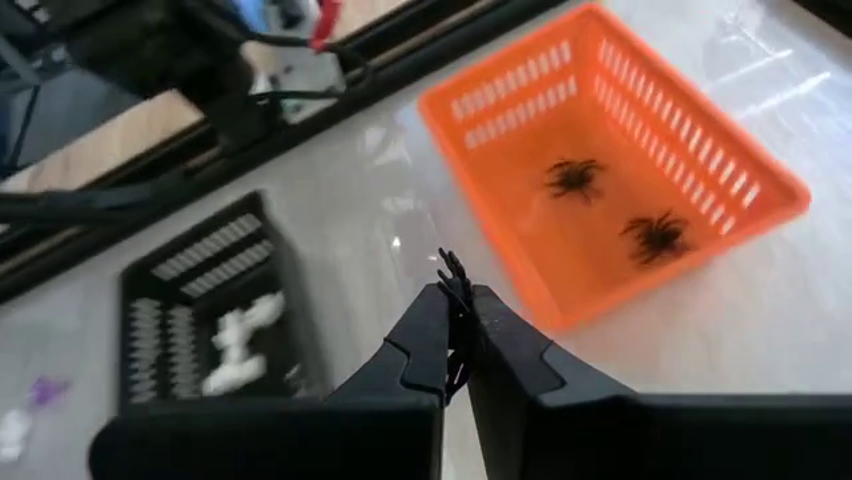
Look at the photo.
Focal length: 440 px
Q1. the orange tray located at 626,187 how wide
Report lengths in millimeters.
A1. The orange tray located at 626,187: about 110 millimeters.

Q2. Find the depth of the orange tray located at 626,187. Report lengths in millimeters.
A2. Around 236 millimeters.

